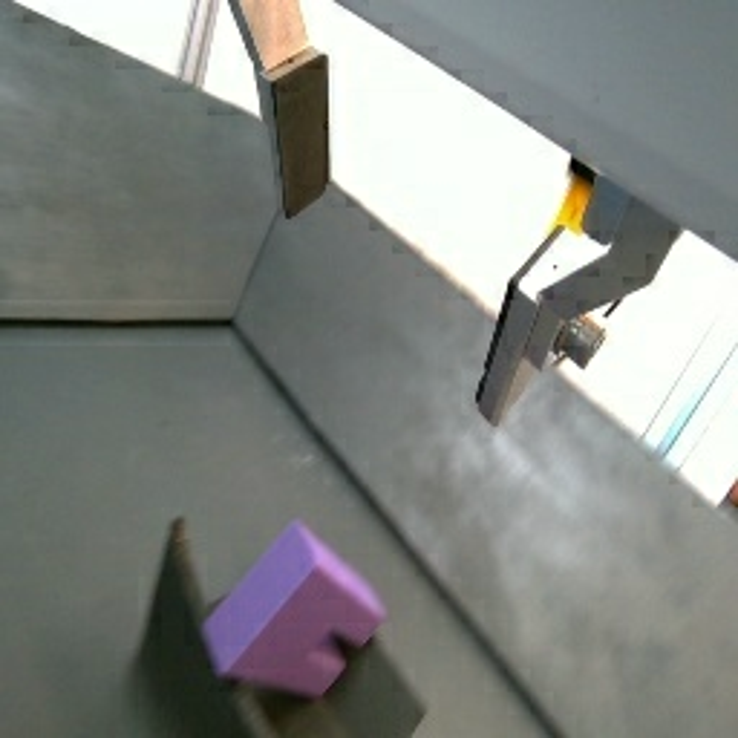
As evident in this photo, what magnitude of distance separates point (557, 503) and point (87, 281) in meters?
0.447

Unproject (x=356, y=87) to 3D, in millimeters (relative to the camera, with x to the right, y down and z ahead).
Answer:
(-6, -321, 677)

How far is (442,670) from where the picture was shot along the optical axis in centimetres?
33.0

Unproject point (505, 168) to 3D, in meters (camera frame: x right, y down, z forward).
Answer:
(0.180, -0.189, 0.555)

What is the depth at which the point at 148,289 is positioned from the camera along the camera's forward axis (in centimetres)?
45.2

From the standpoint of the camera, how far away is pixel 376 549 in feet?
1.275

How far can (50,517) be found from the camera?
0.270 metres

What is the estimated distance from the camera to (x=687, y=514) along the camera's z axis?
380 millimetres

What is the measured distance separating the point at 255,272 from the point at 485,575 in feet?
1.213

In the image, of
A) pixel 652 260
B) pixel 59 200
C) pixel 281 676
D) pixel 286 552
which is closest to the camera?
pixel 652 260

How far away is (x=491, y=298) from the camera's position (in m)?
0.570

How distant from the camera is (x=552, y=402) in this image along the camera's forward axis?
43.6 centimetres

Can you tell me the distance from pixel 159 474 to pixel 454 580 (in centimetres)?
24.5

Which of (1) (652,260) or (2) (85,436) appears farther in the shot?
(2) (85,436)

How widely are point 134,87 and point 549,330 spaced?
1.629ft

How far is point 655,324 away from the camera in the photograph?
0.479 metres

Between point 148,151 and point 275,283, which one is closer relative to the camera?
point 148,151

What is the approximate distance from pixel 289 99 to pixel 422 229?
0.486 m

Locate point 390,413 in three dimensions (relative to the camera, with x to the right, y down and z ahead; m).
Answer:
(0.030, 0.031, 0.453)

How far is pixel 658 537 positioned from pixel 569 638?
0.103 m

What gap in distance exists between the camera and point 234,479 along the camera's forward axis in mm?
366

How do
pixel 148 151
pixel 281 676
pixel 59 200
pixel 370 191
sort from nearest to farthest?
pixel 281 676
pixel 59 200
pixel 148 151
pixel 370 191

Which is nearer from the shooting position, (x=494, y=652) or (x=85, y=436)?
(x=85, y=436)
